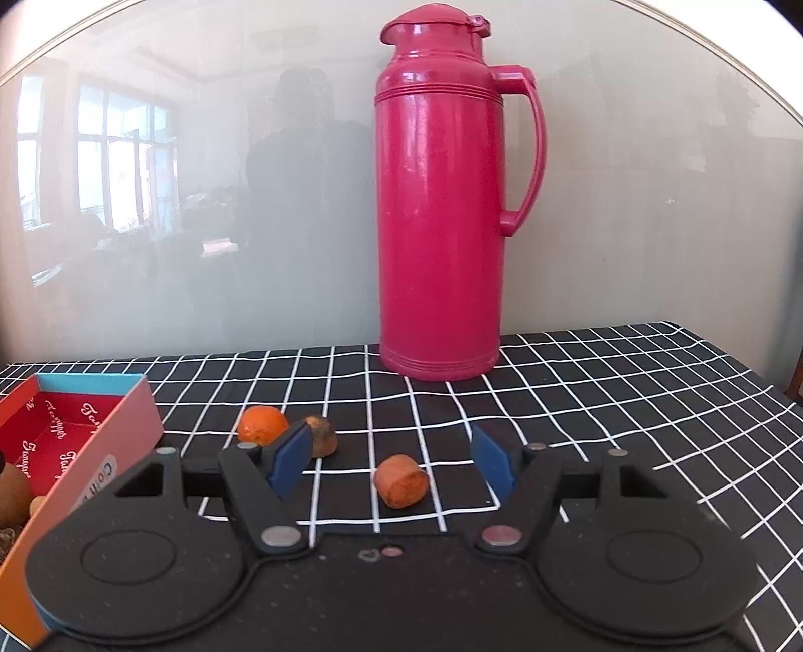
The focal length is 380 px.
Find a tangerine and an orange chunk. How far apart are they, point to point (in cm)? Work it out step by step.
Tangerine: pixel (261, 425), depth ≈ 24.5 cm
Orange chunk: pixel (402, 480), depth ≈ 20.8 cm
Difference across the image ≈ 10.0 cm
Depth difference = 24.5 - 20.8 = 3.7 cm
Distance = √(difference across the image² + depth difference²) = √(10.0² + 3.7²) = 10.7 cm
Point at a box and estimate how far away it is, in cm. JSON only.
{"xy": [126, 427], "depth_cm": 21.9}
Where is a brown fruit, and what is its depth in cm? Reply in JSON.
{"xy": [321, 435], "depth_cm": 25.9}
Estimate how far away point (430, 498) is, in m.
0.23
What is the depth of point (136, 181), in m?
0.38
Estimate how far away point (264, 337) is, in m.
0.47
